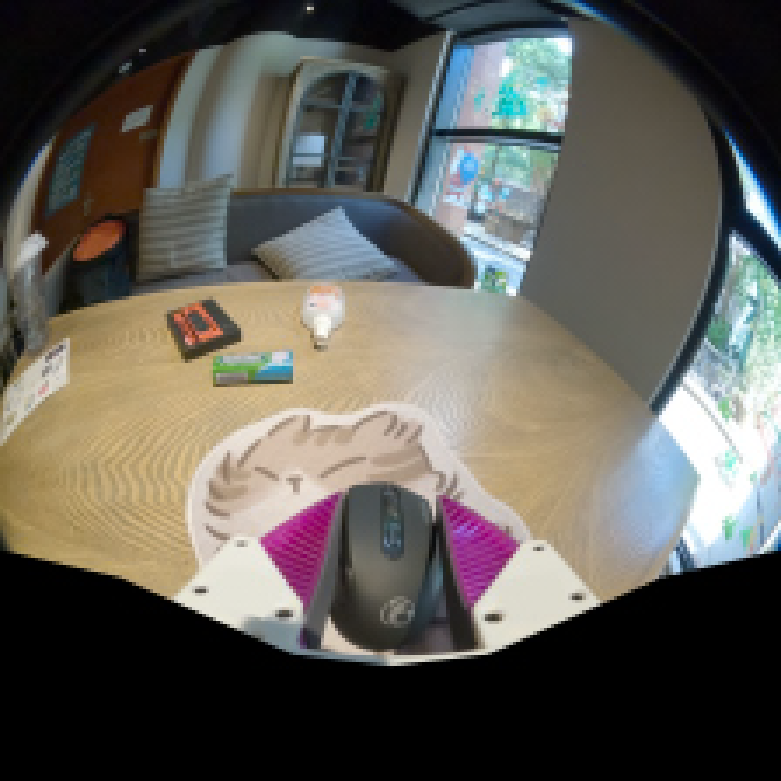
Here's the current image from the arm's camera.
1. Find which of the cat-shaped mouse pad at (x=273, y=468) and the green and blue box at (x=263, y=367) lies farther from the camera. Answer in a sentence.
Between the cat-shaped mouse pad at (x=273, y=468) and the green and blue box at (x=263, y=367), the object deeper in the scene is the green and blue box.
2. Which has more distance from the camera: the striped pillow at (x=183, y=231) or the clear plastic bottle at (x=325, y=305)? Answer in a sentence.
Of the two, the clear plastic bottle at (x=325, y=305) and the striped pillow at (x=183, y=231), the farther is the striped pillow.
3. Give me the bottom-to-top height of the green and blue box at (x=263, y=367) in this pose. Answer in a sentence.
The green and blue box at (x=263, y=367) rises 2.3 cm from the work surface.
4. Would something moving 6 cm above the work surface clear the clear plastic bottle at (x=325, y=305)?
Yes
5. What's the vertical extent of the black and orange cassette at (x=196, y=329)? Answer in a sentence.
In this pose, the height of the black and orange cassette at (x=196, y=329) is 1.7 cm.
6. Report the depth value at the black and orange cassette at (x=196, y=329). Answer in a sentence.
The depth of the black and orange cassette at (x=196, y=329) is 31.8 cm.
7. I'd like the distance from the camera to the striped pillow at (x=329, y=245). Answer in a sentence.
The distance between the camera and the striped pillow at (x=329, y=245) comes out to 107.6 cm.
